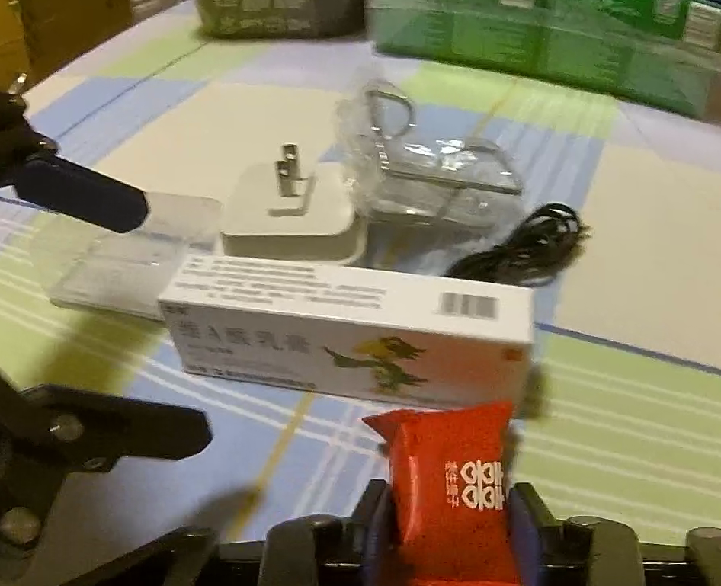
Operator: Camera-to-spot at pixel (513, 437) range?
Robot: 0.178 meters
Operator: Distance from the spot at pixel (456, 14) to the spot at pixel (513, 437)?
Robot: 0.323 meters
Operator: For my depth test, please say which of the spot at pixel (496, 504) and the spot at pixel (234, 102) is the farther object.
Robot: the spot at pixel (234, 102)
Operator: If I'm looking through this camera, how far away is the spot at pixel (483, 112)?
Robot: 0.348 meters
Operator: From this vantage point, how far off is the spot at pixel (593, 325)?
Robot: 0.213 meters
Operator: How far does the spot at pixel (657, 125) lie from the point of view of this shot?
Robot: 0.341 meters
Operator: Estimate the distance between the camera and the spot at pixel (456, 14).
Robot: 0.379 meters
